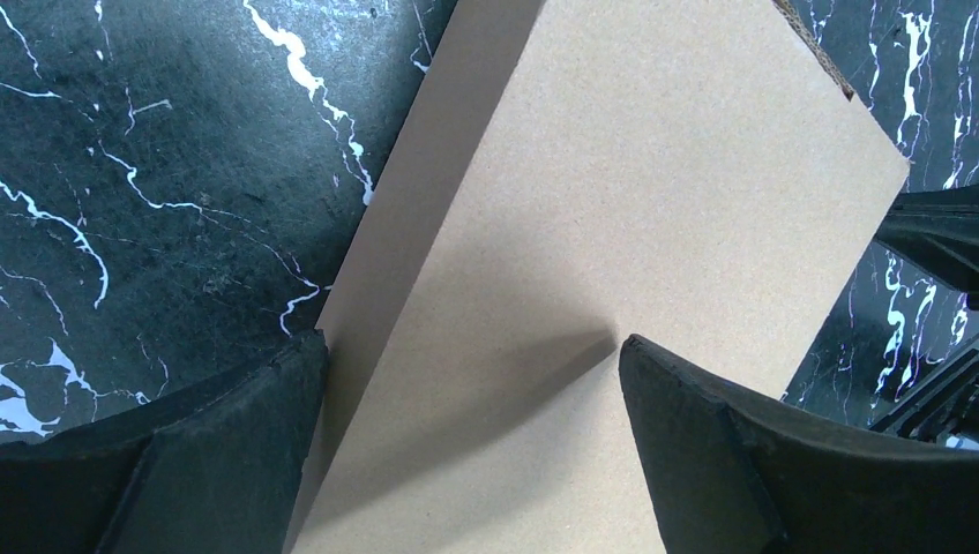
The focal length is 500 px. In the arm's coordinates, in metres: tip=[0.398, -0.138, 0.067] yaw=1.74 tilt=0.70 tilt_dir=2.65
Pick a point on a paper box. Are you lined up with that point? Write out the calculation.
Paper box: at (643, 178)
Spot straight below the gripper: (472, 340)
Error right in the picture ≈ 0.042 m
Error up in the picture ≈ 0.048 m
Picture right, in the arm's axes = (cos(yaw), sin(yaw)) = (cos(1.74), sin(1.74)) = (-0.168, 0.986)
Picture up, in the arm's axes = (-sin(yaw), cos(yaw)) = (-0.986, -0.168)
Move = error right × picture right + error up × picture up = 0.042 × (-0.168, 0.986) + 0.048 × (-0.986, -0.168) = (-0.054, 0.033) m
Target = tip + move = (0.398, -0.138) + (-0.054, 0.033) = (0.344, -0.105) m
Length of the move = √((-0.054)² + 0.033²) = 0.063 m
Lined up (within 0.02 m)? 0.063 ≥ 0.02, so no
